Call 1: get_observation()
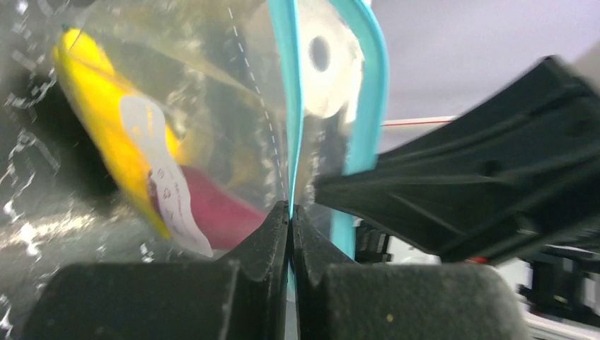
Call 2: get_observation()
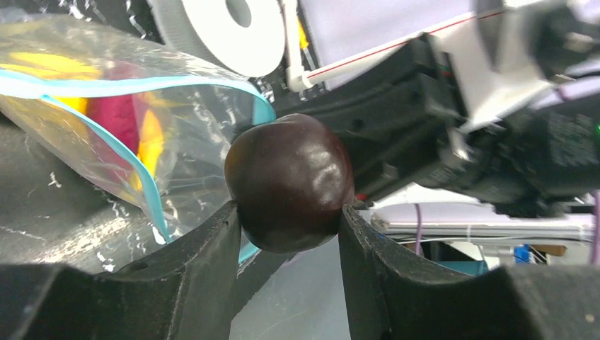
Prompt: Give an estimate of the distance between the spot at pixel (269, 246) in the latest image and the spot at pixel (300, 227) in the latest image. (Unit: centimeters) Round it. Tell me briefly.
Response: ~2 cm

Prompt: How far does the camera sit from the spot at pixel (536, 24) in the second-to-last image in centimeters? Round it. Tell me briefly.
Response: 58 cm.

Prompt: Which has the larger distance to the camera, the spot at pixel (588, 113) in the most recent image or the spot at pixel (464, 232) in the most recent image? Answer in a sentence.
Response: The spot at pixel (464, 232) in the most recent image sits farther back.

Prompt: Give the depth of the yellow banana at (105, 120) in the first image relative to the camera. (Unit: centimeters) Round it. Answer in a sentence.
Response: The camera is 24 cm from the yellow banana at (105, 120) in the first image.

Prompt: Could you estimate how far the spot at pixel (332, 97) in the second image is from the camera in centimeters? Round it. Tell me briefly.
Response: 18 cm, roughly.

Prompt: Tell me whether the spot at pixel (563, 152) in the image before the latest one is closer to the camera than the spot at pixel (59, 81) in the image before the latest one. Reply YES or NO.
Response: YES.

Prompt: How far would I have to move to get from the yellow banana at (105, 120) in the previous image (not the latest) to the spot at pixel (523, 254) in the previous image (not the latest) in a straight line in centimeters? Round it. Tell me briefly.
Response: Roughly 29 cm in a straight line.

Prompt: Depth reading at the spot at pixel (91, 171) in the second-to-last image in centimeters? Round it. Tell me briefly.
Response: Roughly 30 cm from the viewpoint.

